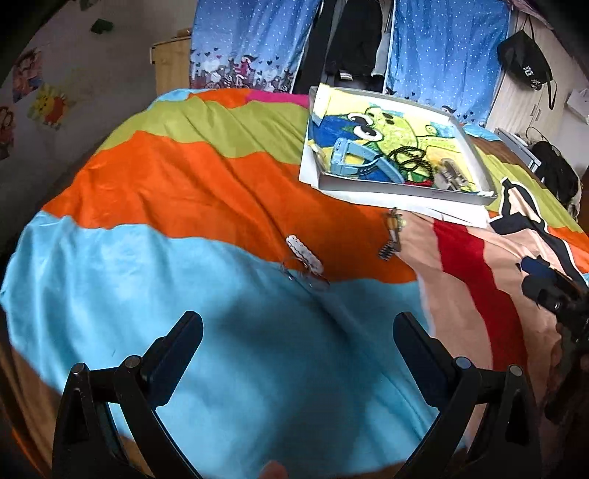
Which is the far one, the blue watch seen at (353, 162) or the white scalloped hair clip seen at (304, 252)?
the blue watch

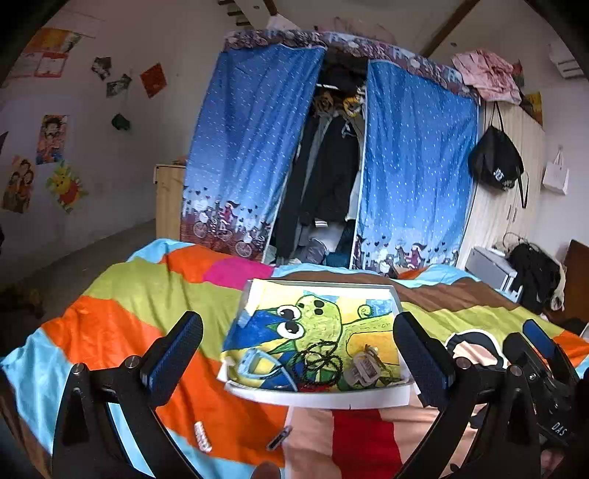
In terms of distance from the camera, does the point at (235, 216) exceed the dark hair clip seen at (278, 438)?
yes

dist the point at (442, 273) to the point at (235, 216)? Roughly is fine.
103 cm

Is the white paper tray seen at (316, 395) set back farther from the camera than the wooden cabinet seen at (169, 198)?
no

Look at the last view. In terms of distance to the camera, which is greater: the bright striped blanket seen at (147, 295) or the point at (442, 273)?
the point at (442, 273)

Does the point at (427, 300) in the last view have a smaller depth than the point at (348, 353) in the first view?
no

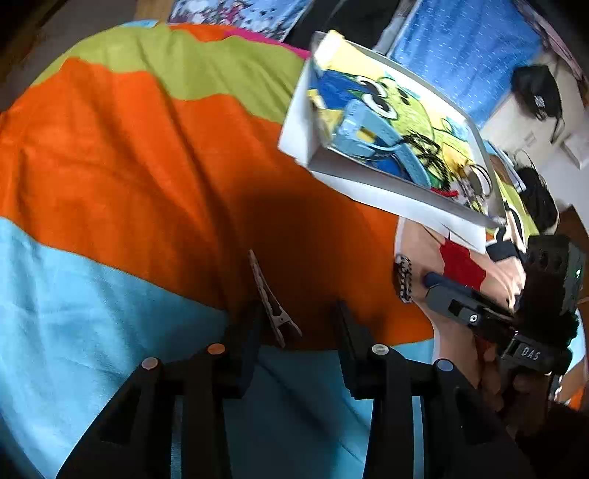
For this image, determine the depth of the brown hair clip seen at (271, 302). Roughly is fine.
12 cm

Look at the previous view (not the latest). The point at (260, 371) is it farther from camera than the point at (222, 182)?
no

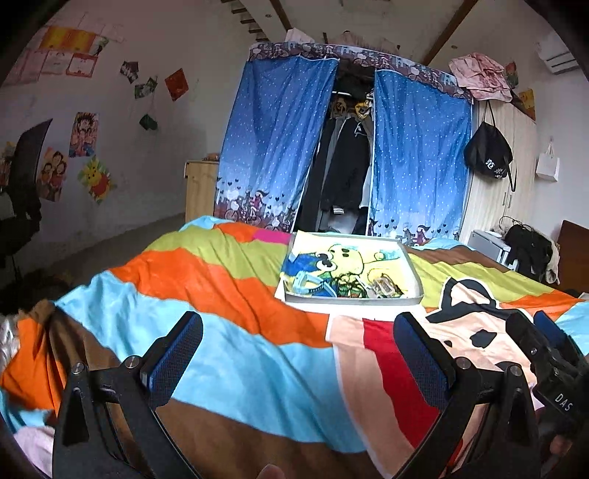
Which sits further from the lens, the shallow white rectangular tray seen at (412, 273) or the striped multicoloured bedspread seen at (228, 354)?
the shallow white rectangular tray

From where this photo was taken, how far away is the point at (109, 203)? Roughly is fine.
146 cm

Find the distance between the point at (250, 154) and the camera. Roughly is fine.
133 cm

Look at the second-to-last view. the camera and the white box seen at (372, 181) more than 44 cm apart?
no

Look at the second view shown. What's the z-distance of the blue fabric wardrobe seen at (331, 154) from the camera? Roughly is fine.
106 cm

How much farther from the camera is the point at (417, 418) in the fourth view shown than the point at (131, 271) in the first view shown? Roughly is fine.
7 cm

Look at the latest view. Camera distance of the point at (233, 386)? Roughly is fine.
26 cm

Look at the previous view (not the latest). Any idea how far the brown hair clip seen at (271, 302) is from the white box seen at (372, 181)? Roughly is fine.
14 cm

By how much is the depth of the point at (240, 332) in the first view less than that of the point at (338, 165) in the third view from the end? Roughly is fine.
93 cm

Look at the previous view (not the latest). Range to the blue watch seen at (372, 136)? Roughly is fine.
21 cm

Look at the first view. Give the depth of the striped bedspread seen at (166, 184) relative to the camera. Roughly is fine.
24 cm

